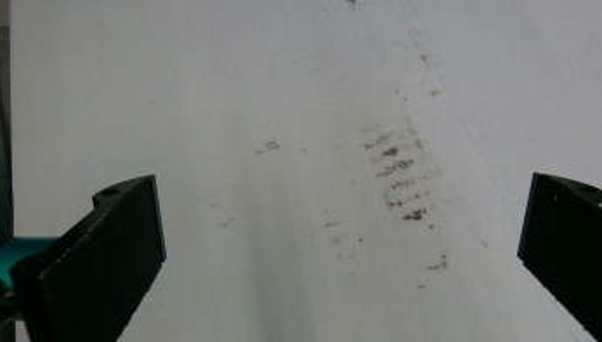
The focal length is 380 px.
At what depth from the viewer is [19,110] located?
9.82 inches

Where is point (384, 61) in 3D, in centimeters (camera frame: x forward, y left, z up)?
(28.2, -6.3, 8.2)

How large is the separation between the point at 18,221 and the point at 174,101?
11.8 cm

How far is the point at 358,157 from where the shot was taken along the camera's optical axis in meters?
0.25

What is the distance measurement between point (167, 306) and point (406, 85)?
0.22 m

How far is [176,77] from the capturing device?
266 millimetres

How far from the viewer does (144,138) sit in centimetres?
24.8

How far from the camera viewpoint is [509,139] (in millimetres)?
266

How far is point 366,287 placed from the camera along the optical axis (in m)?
0.22

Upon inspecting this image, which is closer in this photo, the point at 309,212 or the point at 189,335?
the point at 189,335

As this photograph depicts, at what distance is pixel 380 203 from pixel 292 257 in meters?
0.07

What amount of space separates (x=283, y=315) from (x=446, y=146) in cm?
15.5

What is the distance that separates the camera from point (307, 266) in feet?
0.74

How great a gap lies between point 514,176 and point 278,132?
16.4 cm

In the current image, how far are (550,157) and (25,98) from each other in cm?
36.5

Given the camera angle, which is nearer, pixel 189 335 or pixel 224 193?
pixel 189 335

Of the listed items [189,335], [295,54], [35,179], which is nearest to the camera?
[189,335]

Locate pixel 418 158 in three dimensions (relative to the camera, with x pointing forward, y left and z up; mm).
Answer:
(256, -80, 8)

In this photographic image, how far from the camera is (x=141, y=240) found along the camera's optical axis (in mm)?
88

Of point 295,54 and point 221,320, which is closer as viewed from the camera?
point 221,320

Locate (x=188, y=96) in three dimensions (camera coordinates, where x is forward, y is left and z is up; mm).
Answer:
(261, 78, 52)

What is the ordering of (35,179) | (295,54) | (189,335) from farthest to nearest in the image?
(295,54)
(35,179)
(189,335)

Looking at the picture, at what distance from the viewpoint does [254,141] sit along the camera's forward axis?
0.25 meters
